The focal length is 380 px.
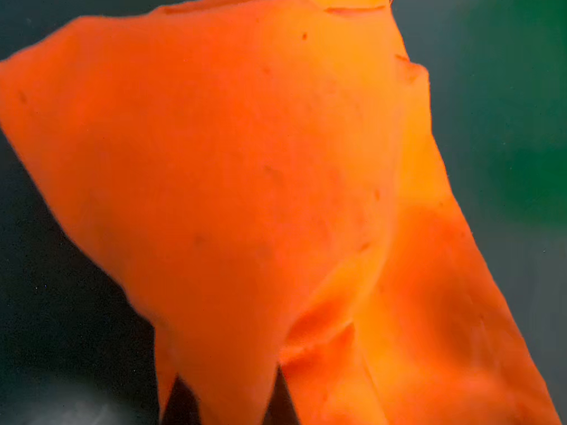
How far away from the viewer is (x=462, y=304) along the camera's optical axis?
180 mm

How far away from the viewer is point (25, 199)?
0.346 feet

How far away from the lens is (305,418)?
0.128 meters

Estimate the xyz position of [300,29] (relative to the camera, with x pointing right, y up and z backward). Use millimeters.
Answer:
(5, 51, -106)

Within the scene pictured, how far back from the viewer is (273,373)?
0.262 feet

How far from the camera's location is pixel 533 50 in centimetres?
28.8

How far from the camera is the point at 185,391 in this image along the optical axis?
8.0 centimetres

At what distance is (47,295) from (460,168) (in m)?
0.214

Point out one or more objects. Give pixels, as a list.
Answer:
- shorts [224, 178]

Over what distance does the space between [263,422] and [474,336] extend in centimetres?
13.8

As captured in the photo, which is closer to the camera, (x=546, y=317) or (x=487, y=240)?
(x=487, y=240)

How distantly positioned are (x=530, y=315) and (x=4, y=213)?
0.939 ft

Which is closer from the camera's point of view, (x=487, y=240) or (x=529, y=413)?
(x=529, y=413)

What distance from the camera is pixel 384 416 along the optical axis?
149mm

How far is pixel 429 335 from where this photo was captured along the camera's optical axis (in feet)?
0.561

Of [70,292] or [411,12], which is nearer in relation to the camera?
[70,292]

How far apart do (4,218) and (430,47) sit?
222mm

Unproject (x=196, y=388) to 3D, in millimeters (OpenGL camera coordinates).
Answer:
(-19, -34, -82)
